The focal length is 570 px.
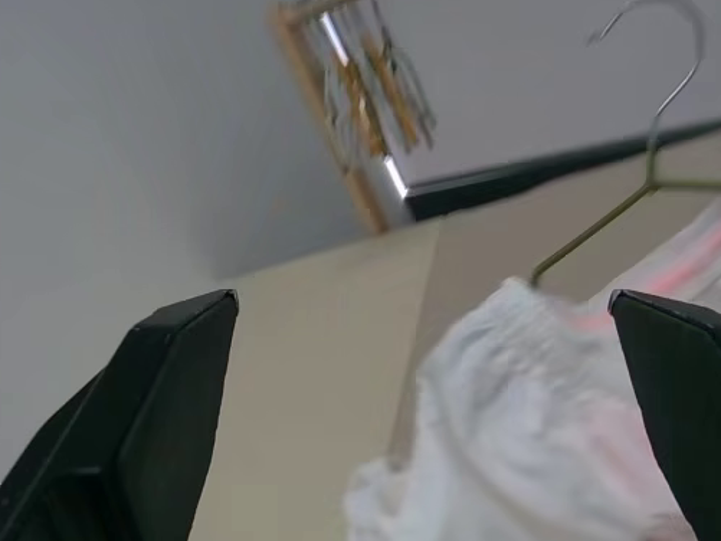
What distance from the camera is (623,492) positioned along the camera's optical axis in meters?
0.310

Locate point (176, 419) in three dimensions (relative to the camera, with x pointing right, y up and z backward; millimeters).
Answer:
(-24, -19, -73)

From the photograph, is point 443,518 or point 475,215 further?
point 475,215

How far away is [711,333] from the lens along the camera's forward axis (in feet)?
0.253

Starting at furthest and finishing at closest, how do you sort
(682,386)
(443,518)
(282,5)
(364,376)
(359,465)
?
(282,5)
(364,376)
(359,465)
(443,518)
(682,386)

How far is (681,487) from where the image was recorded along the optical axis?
85mm

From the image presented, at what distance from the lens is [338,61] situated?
68.1cm

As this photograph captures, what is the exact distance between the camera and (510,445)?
0.368 metres

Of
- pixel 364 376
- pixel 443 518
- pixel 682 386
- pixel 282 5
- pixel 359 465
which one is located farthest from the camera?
pixel 282 5

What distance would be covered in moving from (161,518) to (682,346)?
0.076 meters

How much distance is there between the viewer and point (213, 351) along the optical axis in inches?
3.52

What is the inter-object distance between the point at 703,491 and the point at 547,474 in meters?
0.285

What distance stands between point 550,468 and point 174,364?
12.77 inches

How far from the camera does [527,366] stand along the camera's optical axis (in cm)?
41.1

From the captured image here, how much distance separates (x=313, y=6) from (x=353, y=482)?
524 millimetres

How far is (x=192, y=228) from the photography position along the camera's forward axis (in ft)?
2.834

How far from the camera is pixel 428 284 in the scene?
0.626 m

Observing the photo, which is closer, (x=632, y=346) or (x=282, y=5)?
(x=632, y=346)

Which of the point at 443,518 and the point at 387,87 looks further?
the point at 387,87

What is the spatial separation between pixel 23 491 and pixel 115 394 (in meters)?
0.013

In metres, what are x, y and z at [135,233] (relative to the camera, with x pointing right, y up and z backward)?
(-0.299, 0.049, -0.763)

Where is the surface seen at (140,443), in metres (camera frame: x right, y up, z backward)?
(-0.025, -0.020, -0.064)
